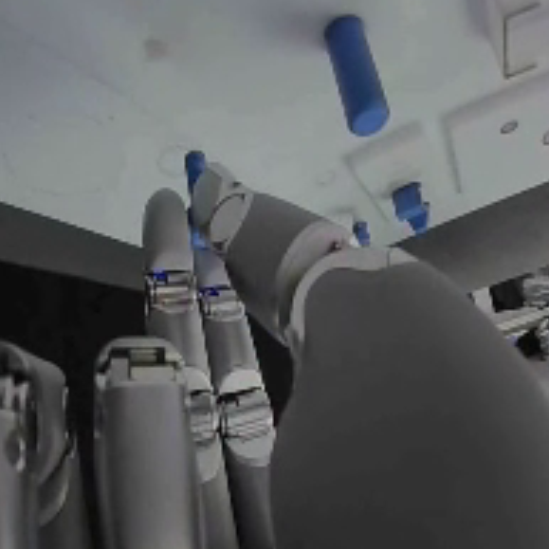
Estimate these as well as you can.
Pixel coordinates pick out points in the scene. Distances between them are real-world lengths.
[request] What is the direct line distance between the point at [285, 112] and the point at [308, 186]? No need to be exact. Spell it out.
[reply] seven centimetres
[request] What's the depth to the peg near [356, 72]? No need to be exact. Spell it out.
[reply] fourteen centimetres
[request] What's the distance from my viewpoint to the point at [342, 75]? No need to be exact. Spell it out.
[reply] fourteen centimetres
